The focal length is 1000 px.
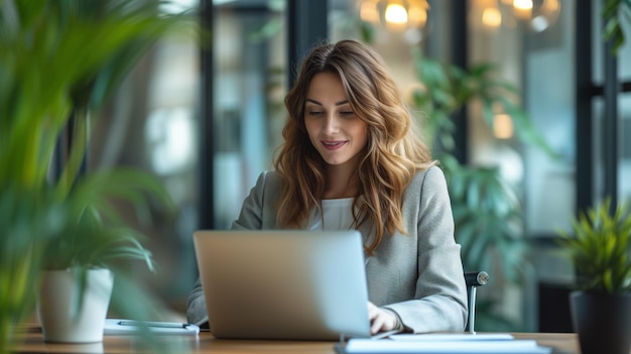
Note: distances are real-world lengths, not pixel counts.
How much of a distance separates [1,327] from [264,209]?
1.50 metres

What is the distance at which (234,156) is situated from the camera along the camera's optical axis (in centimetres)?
606

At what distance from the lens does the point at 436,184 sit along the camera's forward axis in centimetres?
282

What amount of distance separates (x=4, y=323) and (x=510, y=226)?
436cm

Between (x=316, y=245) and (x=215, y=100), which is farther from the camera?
(x=215, y=100)

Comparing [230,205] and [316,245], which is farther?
[230,205]

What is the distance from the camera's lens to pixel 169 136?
623 cm

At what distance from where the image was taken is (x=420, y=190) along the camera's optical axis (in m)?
2.81

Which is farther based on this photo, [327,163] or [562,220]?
[562,220]

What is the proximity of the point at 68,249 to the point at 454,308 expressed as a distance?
45.5 inches

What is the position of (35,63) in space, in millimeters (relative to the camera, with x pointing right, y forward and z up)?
(-418, 1491, 170)

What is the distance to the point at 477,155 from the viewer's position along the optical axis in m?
5.84

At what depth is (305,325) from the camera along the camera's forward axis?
2160 mm

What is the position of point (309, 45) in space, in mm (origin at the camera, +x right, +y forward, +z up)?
(-25, 4508, 592)

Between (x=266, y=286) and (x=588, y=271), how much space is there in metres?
0.66

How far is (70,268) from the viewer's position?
2.01 metres

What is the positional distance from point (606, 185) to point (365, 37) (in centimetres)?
147

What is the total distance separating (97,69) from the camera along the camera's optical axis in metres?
1.60

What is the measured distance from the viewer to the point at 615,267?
1947 millimetres

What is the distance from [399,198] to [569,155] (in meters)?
2.80

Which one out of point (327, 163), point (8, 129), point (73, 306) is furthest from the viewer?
point (327, 163)

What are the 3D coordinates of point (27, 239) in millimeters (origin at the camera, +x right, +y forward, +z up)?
(-419, 1454, -91)

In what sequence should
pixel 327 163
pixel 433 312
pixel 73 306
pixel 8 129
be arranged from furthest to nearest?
pixel 327 163 > pixel 433 312 > pixel 73 306 > pixel 8 129
